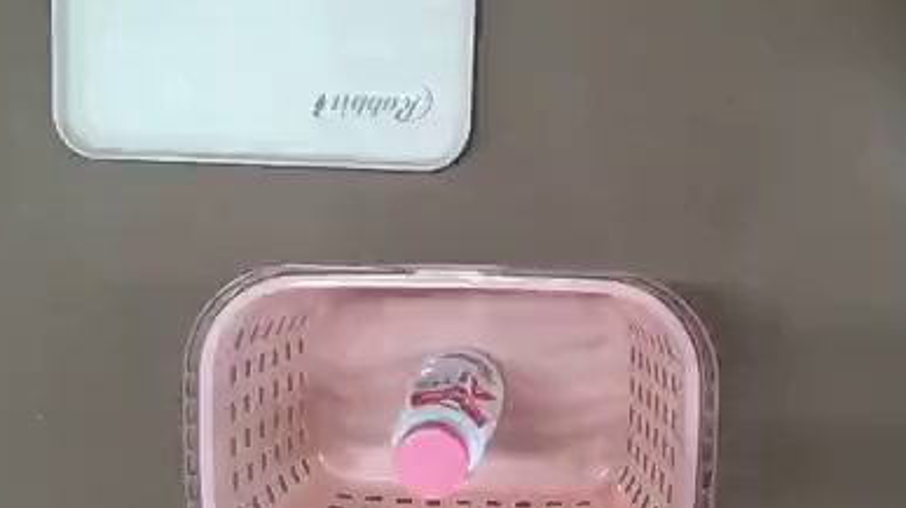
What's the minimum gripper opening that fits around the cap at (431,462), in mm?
Roughly 38 millimeters.
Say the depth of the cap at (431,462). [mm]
Roughly 478 millimeters.
